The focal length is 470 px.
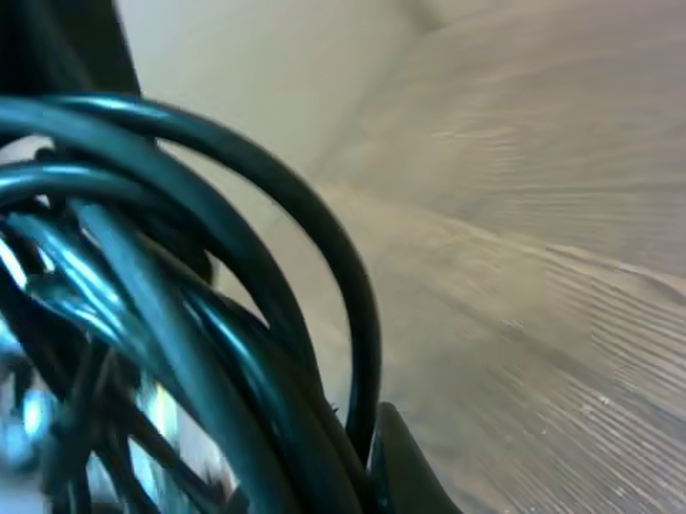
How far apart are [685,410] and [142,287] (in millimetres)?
261

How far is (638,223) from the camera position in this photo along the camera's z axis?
30.4 cm

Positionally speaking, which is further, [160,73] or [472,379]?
[160,73]

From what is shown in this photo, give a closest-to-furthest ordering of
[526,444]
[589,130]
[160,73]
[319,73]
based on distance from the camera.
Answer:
[526,444], [589,130], [160,73], [319,73]

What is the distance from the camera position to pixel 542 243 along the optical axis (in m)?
0.359

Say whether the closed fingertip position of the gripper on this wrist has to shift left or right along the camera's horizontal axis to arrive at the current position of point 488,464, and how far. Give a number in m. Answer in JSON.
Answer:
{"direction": "right", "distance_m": 0.087}

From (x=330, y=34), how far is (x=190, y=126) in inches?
34.25

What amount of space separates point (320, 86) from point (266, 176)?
2.819 feet

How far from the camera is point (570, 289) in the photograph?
0.314 metres

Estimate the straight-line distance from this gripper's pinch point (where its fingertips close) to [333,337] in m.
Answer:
0.303

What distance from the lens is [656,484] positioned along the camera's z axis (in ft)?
0.702

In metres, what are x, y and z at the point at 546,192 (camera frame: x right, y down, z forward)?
(0.174, -0.056, 0.389)

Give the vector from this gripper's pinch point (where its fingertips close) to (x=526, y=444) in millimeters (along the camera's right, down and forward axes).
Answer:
(107, 78, 178)

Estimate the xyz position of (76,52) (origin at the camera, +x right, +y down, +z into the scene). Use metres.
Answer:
(-0.057, -0.044, 0.100)

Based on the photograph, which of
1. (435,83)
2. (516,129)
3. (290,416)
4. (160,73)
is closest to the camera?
(290,416)

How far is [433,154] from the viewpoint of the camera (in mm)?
582

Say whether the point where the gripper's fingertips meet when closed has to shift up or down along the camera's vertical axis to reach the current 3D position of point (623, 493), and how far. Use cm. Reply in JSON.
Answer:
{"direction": "down", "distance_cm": 8.2}

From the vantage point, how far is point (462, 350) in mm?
356

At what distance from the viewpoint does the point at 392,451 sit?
7.0 cm

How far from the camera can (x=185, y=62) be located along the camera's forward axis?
2.564ft

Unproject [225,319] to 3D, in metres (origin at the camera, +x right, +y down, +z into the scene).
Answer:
(-0.018, 0.010, 0.073)

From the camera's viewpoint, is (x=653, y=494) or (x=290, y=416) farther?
(x=653, y=494)

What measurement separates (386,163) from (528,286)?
1.238 feet

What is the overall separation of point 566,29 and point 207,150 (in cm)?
58.3

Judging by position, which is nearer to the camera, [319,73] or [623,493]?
[623,493]

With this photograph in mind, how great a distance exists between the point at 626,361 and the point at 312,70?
2.498 feet

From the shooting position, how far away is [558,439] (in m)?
0.261
